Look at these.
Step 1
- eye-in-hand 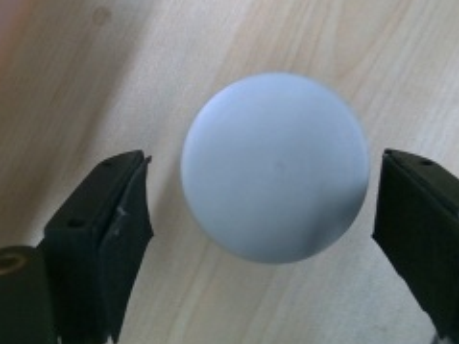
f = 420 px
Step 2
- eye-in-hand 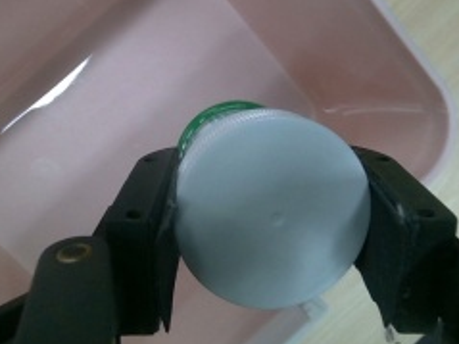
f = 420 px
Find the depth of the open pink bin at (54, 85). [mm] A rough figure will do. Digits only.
248
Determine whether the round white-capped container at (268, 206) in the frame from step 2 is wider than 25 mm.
Yes
